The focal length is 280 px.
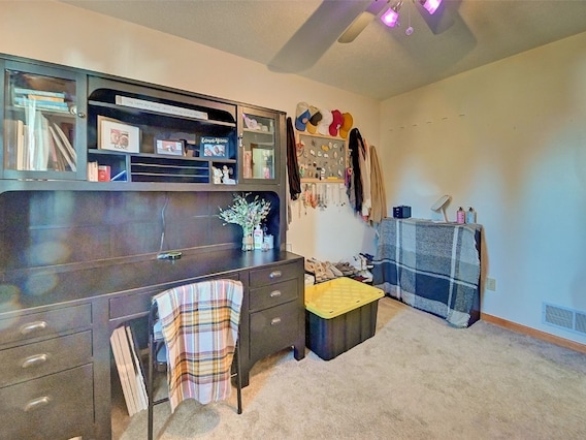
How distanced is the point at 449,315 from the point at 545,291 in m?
0.79

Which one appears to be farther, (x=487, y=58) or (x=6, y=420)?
(x=487, y=58)

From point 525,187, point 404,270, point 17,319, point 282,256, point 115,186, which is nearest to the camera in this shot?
point 17,319

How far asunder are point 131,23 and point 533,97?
3.27m

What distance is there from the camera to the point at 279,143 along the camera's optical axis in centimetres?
228

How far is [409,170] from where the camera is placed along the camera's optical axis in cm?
336

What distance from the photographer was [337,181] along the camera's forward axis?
10.6 ft

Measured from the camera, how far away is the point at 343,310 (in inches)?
84.3

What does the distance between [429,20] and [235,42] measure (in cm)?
144

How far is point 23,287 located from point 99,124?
3.16 feet

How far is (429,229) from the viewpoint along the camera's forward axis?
9.47 feet

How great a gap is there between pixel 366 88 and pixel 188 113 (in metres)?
2.18

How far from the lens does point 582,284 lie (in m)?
2.19

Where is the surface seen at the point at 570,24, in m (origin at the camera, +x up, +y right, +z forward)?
(1.42, 2.01, 2.01)

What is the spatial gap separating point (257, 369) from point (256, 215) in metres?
1.14

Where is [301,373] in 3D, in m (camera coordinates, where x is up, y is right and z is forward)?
(-1.07, 0.06, 1.96)

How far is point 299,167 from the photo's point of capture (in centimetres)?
290

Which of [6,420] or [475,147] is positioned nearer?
[6,420]

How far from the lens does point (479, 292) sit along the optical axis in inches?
108

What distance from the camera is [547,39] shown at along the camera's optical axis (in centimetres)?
222

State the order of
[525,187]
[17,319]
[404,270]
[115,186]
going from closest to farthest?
[17,319] → [115,186] → [525,187] → [404,270]

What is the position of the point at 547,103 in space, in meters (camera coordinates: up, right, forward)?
(0.98, 2.14, 2.32)

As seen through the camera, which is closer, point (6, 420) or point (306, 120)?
point (6, 420)
